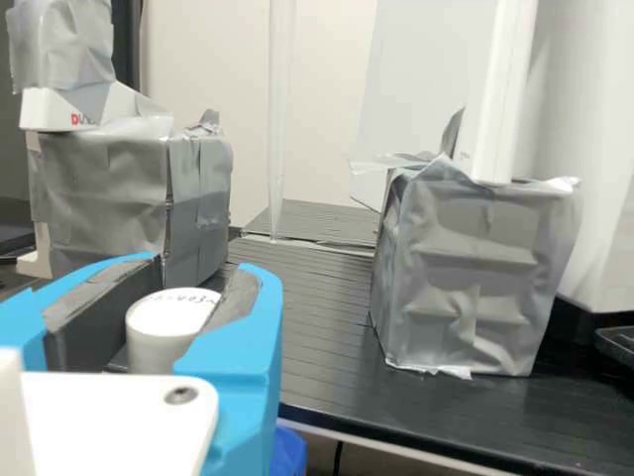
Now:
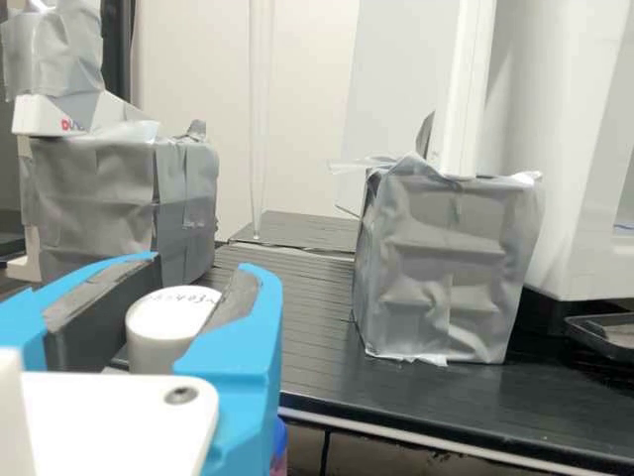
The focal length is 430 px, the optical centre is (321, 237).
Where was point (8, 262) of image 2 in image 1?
[18, 258]
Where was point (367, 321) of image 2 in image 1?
[387, 331]
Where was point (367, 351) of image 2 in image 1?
[387, 361]
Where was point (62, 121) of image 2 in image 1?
[72, 115]
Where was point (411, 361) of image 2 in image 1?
[434, 373]
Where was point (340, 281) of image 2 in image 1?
[355, 279]
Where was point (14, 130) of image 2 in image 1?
[22, 126]
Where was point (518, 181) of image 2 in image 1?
[555, 188]
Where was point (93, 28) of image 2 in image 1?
[103, 14]
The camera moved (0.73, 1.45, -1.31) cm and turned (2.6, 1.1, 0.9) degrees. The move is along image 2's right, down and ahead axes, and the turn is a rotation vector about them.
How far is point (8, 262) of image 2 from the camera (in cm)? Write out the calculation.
Same point in image 1: (18, 258)
Lens distortion: small
With the camera's turn undone = (18, 258) rotated by (-2.6, -1.1, -0.9) degrees = (5, 283)
Parallax in y = 283 − 262 = 21 px
Pixels from centre = 283 − 237 = 46 px
Depth = (focal length × move down − pixels from centre × move ahead) / parallax = (430 × 1.45 − 46 × (-1.31)) / 21 = (623.5 − (-60.26)) / 21 = 683.76 / 21 = 32.6 cm
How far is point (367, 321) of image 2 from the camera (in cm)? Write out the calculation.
Same point in image 1: (387, 331)
Lens distortion: small
With the camera's turn undone = (387, 331) rotated by (-2.6, -1.1, -0.9) degrees = (381, 350)
Parallax in y = 350 − 321 = 29 px
Pixels from centre = 350 − 237 = 113 px
Depth = (focal length × move down − pixels from centre × move ahead) / parallax = (430 × 1.45 − 113 × (-1.31)) / 29 = (623.5 − (-148.03)) / 29 = 771.53 / 29 = 26.6 cm
